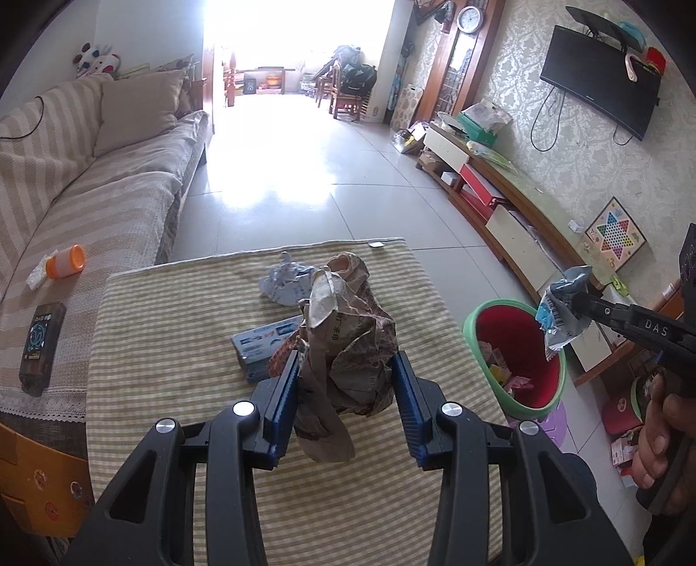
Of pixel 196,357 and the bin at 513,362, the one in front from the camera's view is pixel 196,357.
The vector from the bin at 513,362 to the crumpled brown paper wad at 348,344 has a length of 0.600 m.
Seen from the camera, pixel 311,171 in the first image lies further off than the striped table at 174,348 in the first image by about 1.253 m.
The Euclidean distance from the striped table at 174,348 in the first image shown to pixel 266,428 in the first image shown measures 0.282 m.
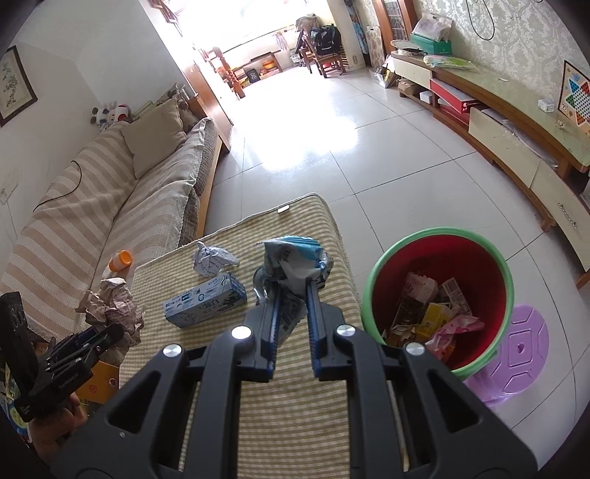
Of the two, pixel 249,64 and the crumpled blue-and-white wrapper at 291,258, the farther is pixel 249,64.
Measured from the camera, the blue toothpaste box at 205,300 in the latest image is 0.325 m away.
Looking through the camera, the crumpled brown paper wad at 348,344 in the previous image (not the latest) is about 0.099 m away.
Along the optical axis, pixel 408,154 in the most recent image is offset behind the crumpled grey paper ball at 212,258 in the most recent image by 0.681 m.
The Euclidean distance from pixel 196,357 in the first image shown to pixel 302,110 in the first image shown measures 3.236 m.
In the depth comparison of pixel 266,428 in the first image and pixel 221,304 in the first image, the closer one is pixel 266,428 in the first image.
